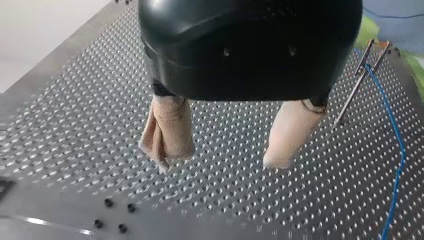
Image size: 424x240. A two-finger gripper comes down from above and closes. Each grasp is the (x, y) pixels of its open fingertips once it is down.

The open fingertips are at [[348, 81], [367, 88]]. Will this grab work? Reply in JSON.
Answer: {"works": true}

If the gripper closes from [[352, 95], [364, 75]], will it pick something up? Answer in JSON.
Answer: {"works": true}

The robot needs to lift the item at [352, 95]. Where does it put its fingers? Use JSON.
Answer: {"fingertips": [[349, 81], [366, 87]]}

